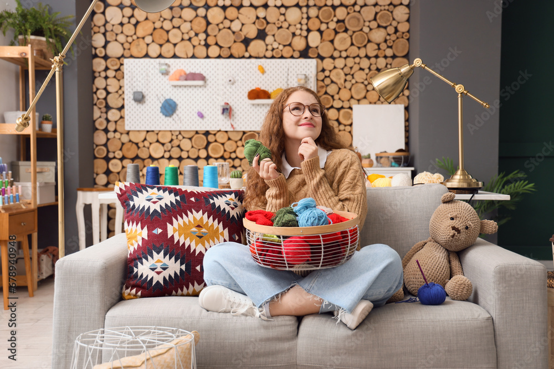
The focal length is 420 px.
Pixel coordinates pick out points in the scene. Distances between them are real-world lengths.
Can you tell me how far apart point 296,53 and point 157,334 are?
3.40 meters

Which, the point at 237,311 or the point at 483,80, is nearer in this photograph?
the point at 237,311

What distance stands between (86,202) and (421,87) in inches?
122

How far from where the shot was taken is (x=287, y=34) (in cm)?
410

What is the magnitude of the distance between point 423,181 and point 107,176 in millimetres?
3065

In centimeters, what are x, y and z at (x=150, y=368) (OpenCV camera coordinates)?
(-33, 48, 107)

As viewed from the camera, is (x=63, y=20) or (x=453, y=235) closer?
(x=453, y=235)

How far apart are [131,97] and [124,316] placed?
319cm

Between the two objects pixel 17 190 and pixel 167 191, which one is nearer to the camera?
pixel 167 191

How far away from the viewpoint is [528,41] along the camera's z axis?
3887 millimetres

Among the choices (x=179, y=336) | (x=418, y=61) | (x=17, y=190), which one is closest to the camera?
(x=179, y=336)

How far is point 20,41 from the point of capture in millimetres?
3219

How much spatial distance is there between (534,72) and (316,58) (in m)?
2.05

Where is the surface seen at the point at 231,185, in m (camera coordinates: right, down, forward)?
(-0.26, 0.00, 2.34)

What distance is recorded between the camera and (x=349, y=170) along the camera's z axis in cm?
165

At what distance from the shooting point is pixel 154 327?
1.29 m

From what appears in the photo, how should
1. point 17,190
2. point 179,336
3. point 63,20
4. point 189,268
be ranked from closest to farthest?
point 179,336 < point 189,268 < point 17,190 < point 63,20

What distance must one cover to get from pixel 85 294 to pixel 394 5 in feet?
12.7

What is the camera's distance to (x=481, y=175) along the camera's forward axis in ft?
12.0

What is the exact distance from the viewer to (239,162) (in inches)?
164

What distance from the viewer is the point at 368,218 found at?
1743mm

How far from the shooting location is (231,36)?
4105mm

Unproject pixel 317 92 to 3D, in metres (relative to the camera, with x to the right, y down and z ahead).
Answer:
(0.40, -0.92, 4.12)
